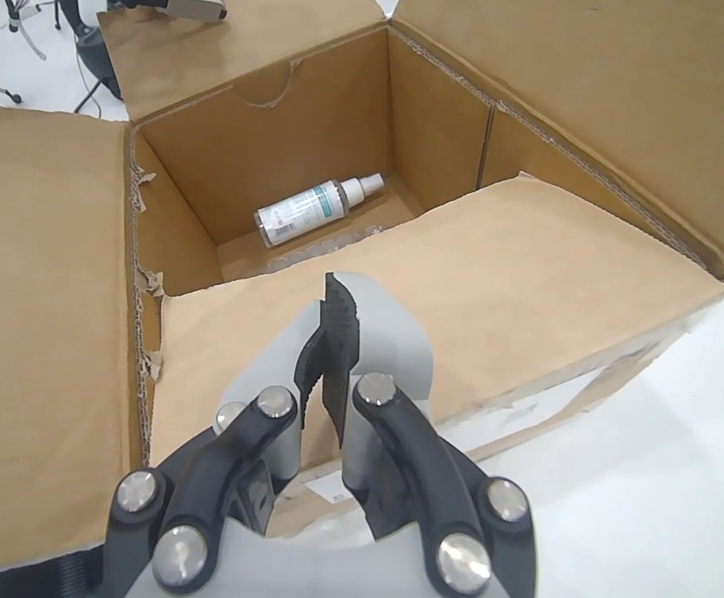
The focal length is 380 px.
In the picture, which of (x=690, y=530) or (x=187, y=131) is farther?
(x=187, y=131)

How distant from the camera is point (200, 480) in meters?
0.064

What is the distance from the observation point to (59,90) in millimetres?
2033

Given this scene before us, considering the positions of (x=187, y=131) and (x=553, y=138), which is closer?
(x=553, y=138)

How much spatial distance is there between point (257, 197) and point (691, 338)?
399 millimetres

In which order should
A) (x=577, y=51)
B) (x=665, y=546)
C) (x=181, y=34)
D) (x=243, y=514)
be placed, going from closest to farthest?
1. (x=243, y=514)
2. (x=577, y=51)
3. (x=665, y=546)
4. (x=181, y=34)

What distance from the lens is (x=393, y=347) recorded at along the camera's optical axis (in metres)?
0.096

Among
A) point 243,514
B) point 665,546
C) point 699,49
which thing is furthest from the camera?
point 665,546

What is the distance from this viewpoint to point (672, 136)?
6.17 inches

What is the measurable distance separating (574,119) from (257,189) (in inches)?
11.12

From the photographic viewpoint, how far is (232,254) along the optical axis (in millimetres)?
402

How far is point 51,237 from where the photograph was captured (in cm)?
18.2

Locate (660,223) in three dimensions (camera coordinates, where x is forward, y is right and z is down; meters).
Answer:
(0.168, 0.131, -0.033)

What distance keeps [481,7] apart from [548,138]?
3.92 inches

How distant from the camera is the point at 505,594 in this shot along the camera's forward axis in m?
0.054

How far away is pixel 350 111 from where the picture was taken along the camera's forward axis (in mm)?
350

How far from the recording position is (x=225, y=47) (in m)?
0.298

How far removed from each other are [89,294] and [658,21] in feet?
0.924

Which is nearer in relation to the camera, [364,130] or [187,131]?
[187,131]

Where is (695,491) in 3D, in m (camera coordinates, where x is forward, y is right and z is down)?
(0.239, 0.216, 0.124)

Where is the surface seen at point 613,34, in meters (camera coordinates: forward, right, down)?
(0.167, 0.113, -0.118)

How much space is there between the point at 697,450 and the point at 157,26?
0.528m
